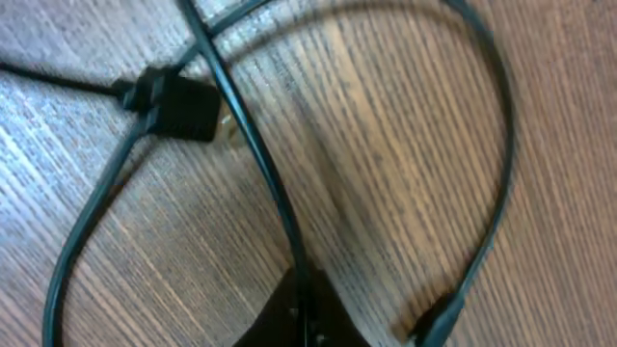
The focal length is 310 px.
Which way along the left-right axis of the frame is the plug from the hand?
right
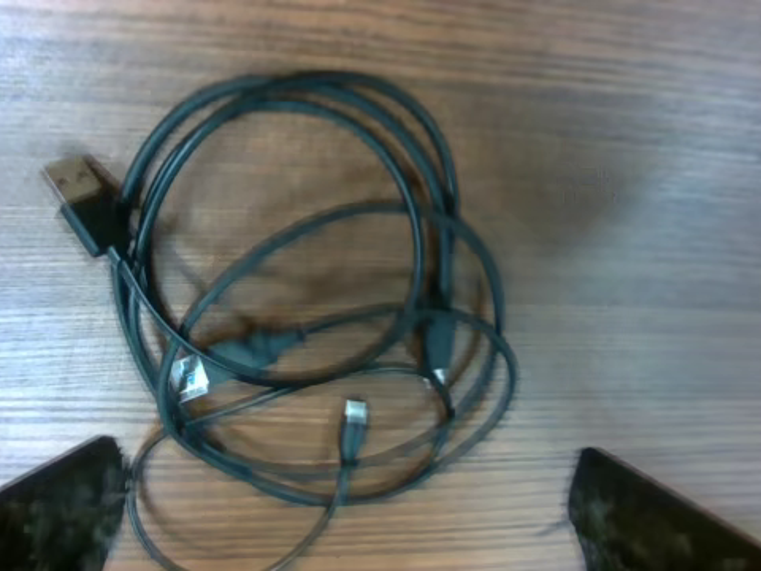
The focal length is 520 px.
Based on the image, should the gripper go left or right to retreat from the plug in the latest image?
right
